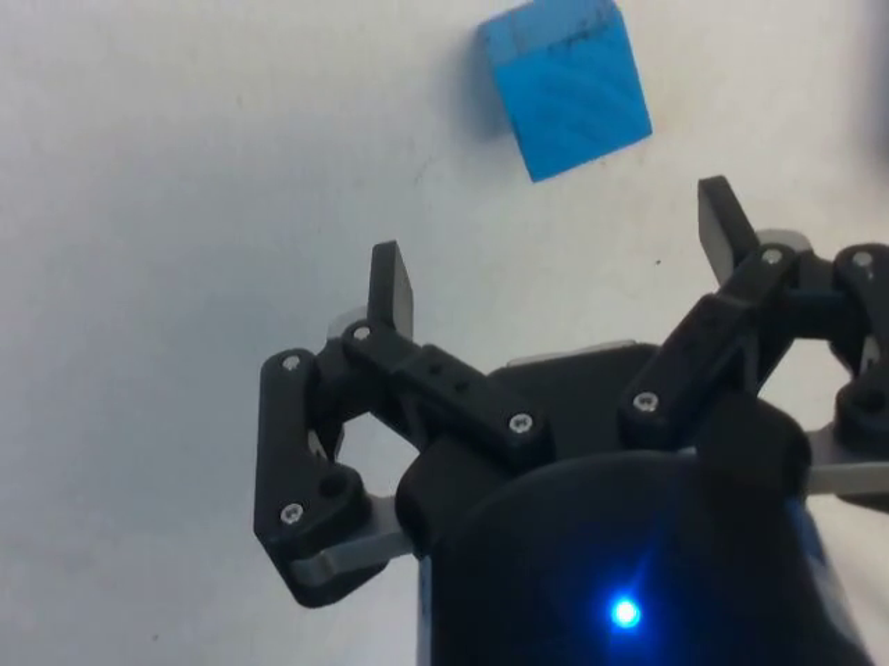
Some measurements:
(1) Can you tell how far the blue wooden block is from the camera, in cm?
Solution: Somewhere near 30.3 cm.
